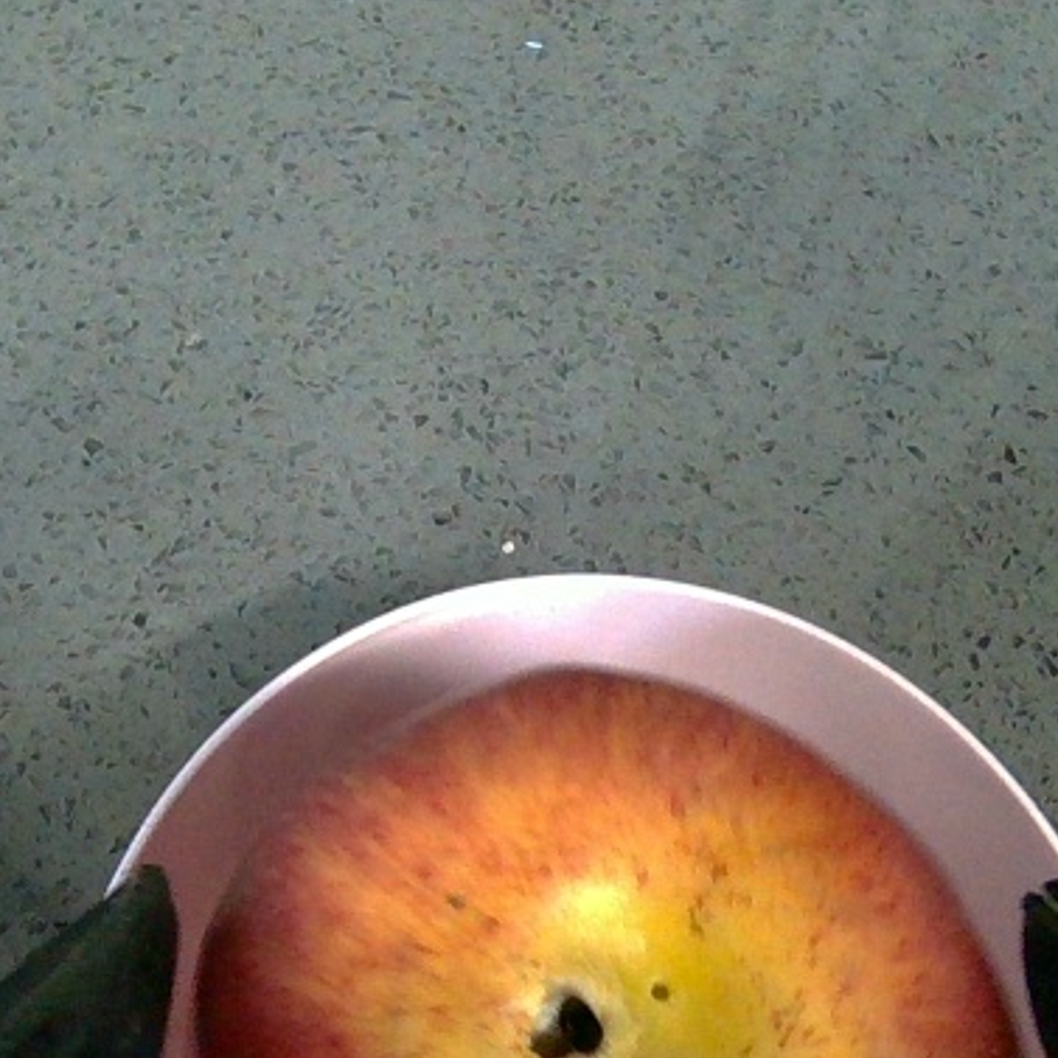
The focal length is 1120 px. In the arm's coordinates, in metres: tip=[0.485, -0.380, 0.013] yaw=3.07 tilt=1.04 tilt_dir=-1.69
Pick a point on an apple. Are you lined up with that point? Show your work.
Apple: at (604, 1025)
Spot straight below the gripper: (585, 914)
Gap right in the picture ≈ -0.001 m
Gap up in the picture ≈ -0.013 m
Picture right, in the arm's axes = (cos(yaw), sin(yaw)) = (cos(3.07), sin(3.07)) = (-0.997, 0.072)
Picture up, in the arm's axes = (-sin(yaw), cos(yaw)) = (-0.072, -0.997)
Move = gap right × picture right + gap up × picture up = -0.001 × (-0.997, 0.072) + (-0.013) × (-0.072, -0.997) = (0.002, 0.013) m
Target = tip + move = (0.485, -0.380) + (0.002, 0.013) = (0.487, -0.367) m
Distance to move = √(0.002² + 0.013²) = 0.013 m
Lined up (within 0.02 m)? 0.013 < 0.02, so yes
